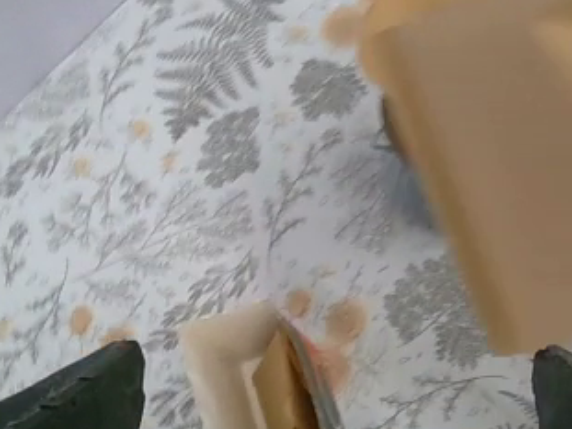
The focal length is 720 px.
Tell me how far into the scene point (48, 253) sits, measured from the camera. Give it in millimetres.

596 millimetres

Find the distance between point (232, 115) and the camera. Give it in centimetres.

60.4 centimetres

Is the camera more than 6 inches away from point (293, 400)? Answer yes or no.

yes

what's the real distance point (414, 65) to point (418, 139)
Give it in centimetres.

2.2 centimetres

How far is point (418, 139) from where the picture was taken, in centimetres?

21.9 centimetres

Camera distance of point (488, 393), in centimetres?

47.7 centimetres

